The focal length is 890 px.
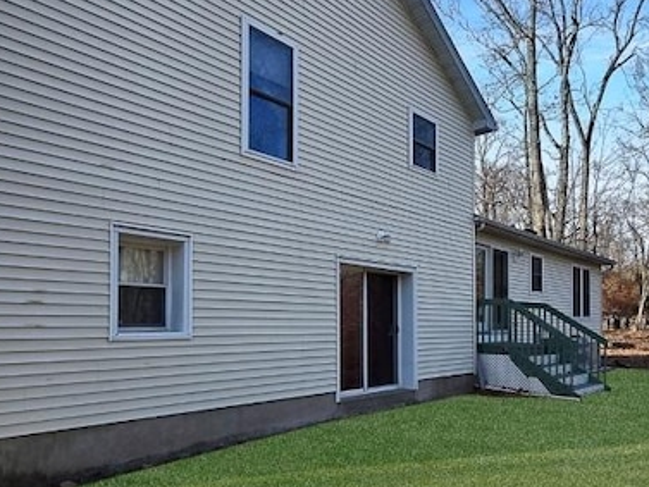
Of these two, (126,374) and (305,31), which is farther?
(305,31)

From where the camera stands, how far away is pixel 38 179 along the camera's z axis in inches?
277

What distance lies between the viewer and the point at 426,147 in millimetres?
13720

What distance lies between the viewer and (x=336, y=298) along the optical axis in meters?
11.0

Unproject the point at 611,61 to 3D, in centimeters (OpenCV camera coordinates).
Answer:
(1064, -674, 3195)

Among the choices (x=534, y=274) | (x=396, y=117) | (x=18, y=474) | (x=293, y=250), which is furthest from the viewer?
(x=534, y=274)

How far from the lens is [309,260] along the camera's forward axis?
10.5m

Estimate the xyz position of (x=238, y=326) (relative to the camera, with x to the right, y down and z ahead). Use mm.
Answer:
(-867, 832, 9160)

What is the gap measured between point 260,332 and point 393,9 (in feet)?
18.5

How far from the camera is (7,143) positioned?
22.3ft

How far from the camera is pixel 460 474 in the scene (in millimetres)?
7600

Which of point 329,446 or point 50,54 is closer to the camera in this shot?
point 50,54

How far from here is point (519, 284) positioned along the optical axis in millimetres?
19136

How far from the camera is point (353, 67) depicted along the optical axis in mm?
11556

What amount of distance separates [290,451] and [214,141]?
3.09m

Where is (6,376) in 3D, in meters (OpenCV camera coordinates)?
(-2.32, 0.96, 6.73)

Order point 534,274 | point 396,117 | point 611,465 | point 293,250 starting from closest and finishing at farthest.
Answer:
point 611,465
point 293,250
point 396,117
point 534,274

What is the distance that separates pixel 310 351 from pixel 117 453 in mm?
3229

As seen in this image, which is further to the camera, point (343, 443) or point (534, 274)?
point (534, 274)

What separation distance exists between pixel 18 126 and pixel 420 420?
6.09 metres

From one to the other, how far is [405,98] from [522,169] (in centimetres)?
2881

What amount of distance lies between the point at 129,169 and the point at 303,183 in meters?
2.89

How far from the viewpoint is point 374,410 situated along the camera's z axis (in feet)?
38.5
